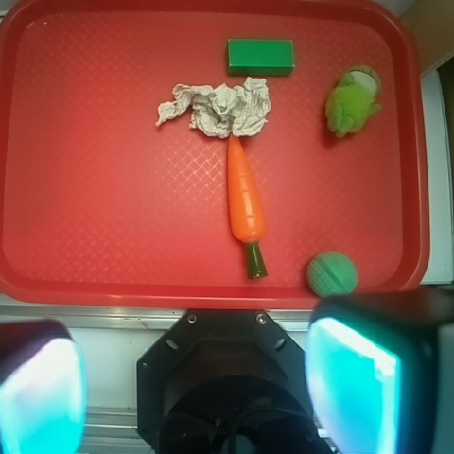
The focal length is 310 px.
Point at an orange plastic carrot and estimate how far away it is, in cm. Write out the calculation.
Location: (245, 200)
Edges: (236, 138), (254, 278)
Size in pixels = √((254 − 236)² + (278 − 138)²) = 141 px
True size ≈ 12.5 cm
Distance from the camera = focal length × true size / size in pixels = 310 × 12.5 / 141 = 27.5 cm
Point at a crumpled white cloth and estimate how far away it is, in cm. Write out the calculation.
Location: (218, 108)
Edges: (158, 115), (270, 105)
Size in pixels = √((270 − 158)² + (115 − 105)²) = 112 px
True size ≈ 10.2 cm
Distance from the camera = focal length × true size / size in pixels = 310 × 10.2 / 112 = 28.2 cm
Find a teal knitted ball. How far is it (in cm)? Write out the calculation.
Location: (331, 272)
Edges: (306, 277), (357, 270)
Size in pixels = √((357 − 306)² + (277 − 270)²) = 51 px
True size ≈ 4.1 cm
Distance from the camera = focal length × true size / size in pixels = 310 × 4.1 / 51 = 24.9 cm
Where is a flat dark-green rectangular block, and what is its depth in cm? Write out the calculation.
Location: (260, 56)
Edges: (228, 57), (293, 57)
Size in pixels = 293 − 228 = 65 px
True size ≈ 6.2 cm
Distance from the camera = focal length × true size / size in pixels = 310 × 6.2 / 65 = 29.6 cm
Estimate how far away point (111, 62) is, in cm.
29.3
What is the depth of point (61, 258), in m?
0.28
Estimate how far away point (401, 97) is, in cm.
29.2
